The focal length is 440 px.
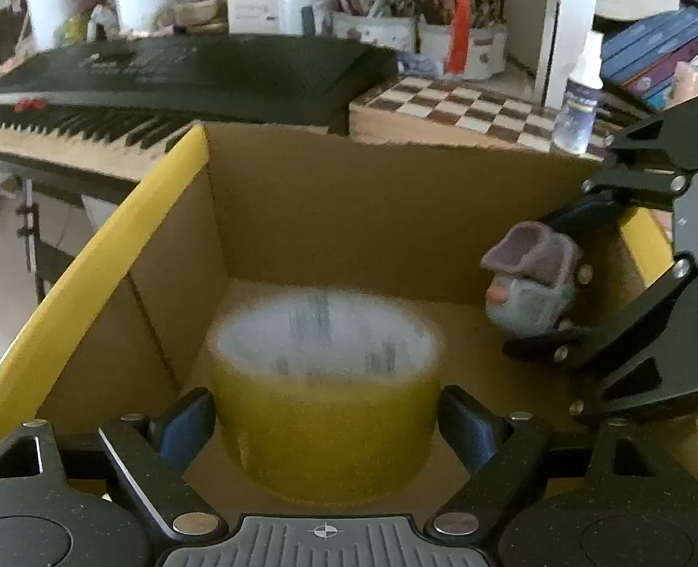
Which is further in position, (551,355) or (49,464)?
(551,355)

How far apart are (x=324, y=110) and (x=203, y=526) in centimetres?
42.8

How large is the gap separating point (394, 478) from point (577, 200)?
16.2 centimetres

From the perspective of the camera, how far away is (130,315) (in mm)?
173

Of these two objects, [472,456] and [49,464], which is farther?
[472,456]

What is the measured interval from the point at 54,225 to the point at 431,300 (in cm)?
180.9

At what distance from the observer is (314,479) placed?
0.357 feet

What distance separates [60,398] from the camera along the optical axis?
12.8 cm

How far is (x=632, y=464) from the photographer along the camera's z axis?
0.244 feet

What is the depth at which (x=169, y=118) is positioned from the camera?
479 millimetres

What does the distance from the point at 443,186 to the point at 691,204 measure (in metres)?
0.126

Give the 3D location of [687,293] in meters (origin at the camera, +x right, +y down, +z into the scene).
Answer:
(0.116, 0.003, 0.119)

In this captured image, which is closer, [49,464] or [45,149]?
[49,464]

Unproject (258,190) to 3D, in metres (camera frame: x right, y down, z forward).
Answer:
(-0.050, -0.052, 0.240)

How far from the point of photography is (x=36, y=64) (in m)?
0.716

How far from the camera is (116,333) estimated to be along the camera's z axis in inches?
6.41

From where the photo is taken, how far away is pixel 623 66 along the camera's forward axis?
44.2 cm
